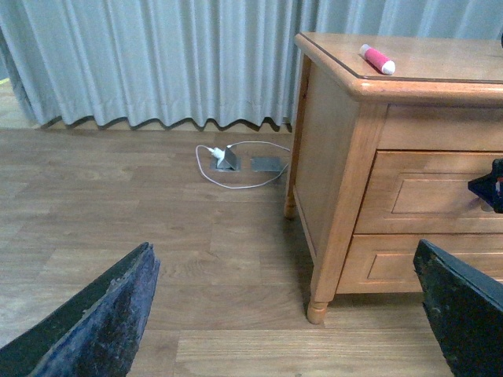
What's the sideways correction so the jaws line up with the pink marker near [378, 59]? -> About 14.9 centimetres to the right, I think.
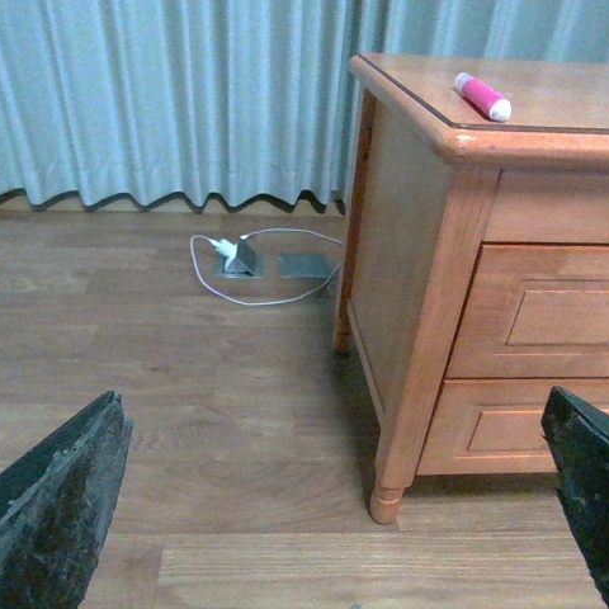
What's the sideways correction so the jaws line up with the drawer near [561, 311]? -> About 25.0 centimetres to the right, I think.
